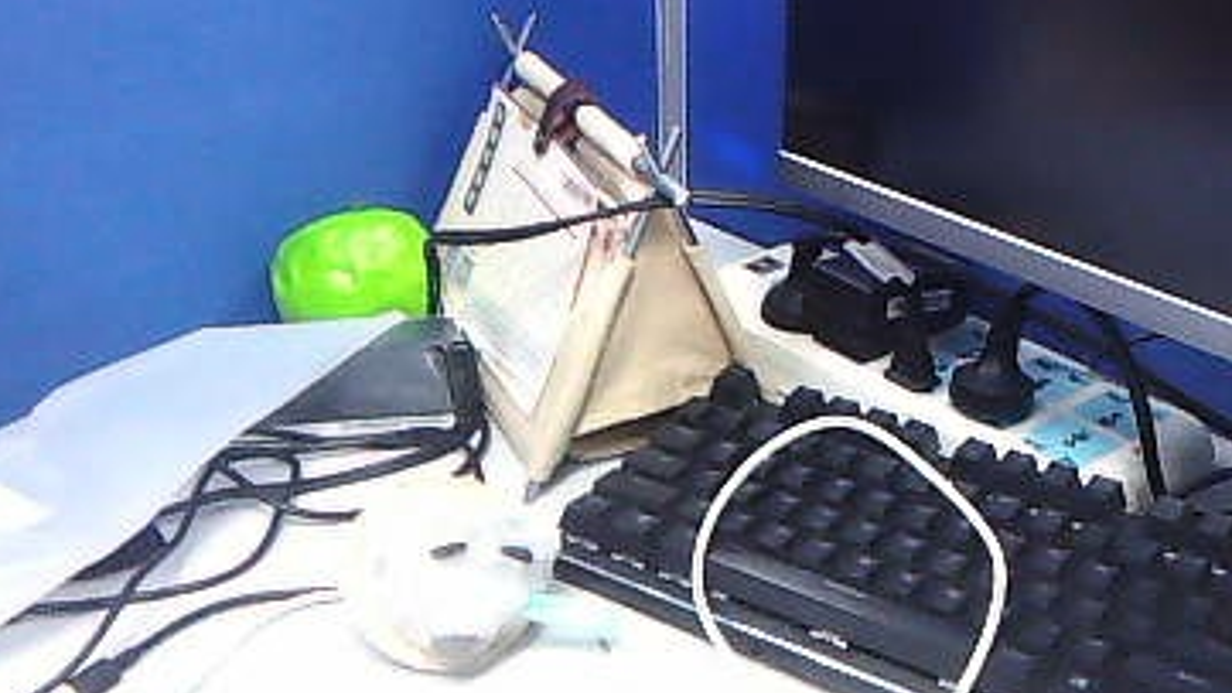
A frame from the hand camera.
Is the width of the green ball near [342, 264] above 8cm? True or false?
false

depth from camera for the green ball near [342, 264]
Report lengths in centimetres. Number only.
74.3

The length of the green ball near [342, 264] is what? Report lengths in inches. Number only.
2.9

